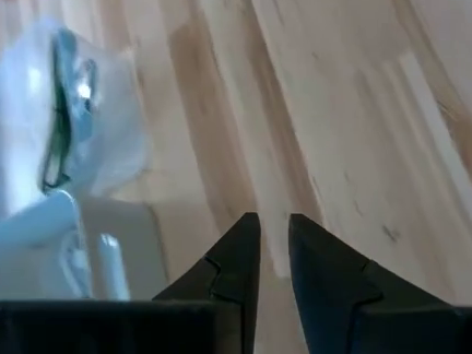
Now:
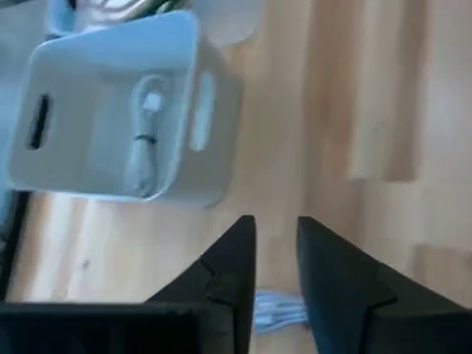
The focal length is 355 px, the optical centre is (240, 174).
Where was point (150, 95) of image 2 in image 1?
[76, 251]
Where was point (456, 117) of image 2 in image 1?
[344, 184]
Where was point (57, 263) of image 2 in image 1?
out of view
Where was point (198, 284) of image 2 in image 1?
on the gripper
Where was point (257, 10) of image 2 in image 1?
[141, 135]
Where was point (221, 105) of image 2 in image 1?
[133, 250]
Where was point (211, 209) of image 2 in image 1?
hidden
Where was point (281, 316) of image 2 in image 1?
out of view
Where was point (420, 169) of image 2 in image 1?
hidden
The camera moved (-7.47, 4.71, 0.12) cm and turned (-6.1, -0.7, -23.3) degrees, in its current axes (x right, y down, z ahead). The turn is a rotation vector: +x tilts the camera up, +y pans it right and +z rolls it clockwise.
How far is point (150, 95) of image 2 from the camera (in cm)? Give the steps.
In image 1: (76, 251)
Lens distortion: small
Corrected for the turn = (76, 251) rotated by (6.1, 0.7, 23.3) degrees = (73, 144)
Parallax in x = 73 - 150 = -77 px
Pixels from centre = 73 - 240 = -167 px
Depth = (focal length * move right - pixels from centre * move ahead) / parallax = (355 * (-7.47) - (-167) * 0.12) / (-77) = (-2651.85 - (-20.04)) / (-77) = -2631.81 / (-77) = 34.2 cm
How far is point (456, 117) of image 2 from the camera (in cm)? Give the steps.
In image 1: (344, 184)
Lens distortion: small
Corrected for the turn = (344, 184) rotated by (6.1, 0.7, 23.3) degrees = (343, 188)
Parallax in x = 343 - 456 = -113 px
Pixels from centre = 343 - 240 = 103 px
Depth = (focal length * move right - pixels from centre * move ahead) / parallax = (355 * (-7.47) - 103 * 0.12) / (-113) = (-2651.85 - 12.36) / (-113) = -2664.21 / (-113) = 23.6 cm
